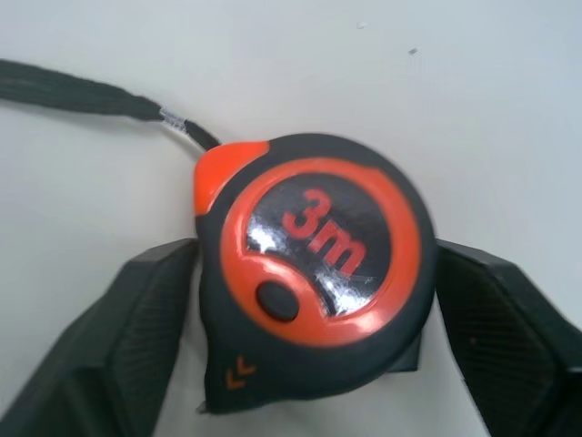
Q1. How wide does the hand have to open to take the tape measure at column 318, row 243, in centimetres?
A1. 5.6 centimetres

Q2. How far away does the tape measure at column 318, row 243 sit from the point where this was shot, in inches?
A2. 3.3 inches

